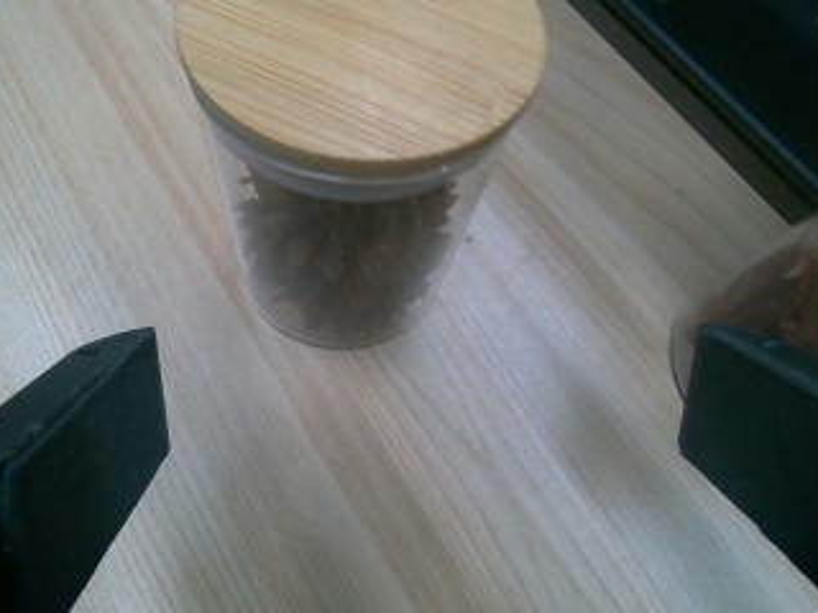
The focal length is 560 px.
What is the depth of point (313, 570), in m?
0.139
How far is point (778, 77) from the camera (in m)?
0.210
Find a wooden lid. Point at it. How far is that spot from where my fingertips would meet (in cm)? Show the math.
Where the fingertips would meet: at (413, 338), depth ≈ 11.2 cm
Wooden lid: at (364, 85), depth ≈ 9.2 cm
Forward = object depth - fingertip depth = 9.2 - 11.2 = -2.0 cm
Right of the fingertips ≈ -1.0 cm
Down from the fingertips ≈ -4.3 cm
Distance = sqrt(forward^2 + right^2 + down^2) = sqrt((-2.0)^2 + (-1.0)^2 + (-4.3)^2) = 4.8 cm
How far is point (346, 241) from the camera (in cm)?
10.8
